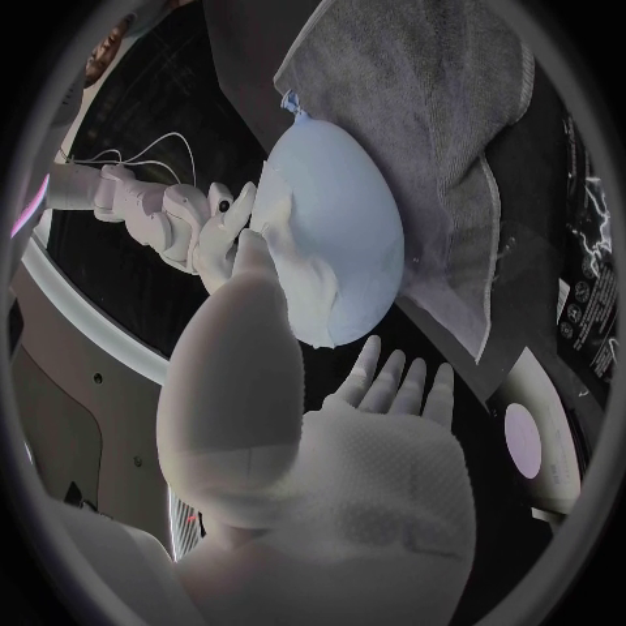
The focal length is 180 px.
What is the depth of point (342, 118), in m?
0.137
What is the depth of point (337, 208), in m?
0.113
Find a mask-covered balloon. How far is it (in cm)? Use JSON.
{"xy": [333, 247], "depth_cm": 12.0}
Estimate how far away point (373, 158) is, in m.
0.146
